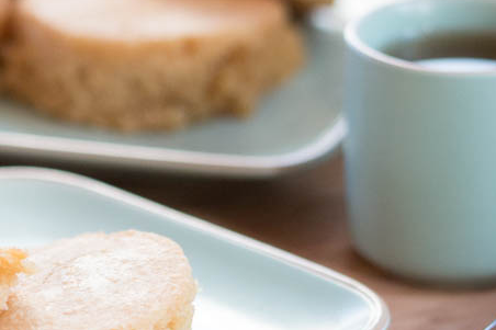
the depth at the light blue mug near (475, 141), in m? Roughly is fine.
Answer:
Approximately 0.46 m.
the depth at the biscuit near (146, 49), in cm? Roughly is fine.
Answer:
Approximately 54 cm.
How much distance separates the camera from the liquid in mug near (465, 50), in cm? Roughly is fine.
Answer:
Approximately 49 cm.
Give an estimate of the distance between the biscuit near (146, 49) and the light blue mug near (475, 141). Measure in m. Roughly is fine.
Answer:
Approximately 0.12 m.
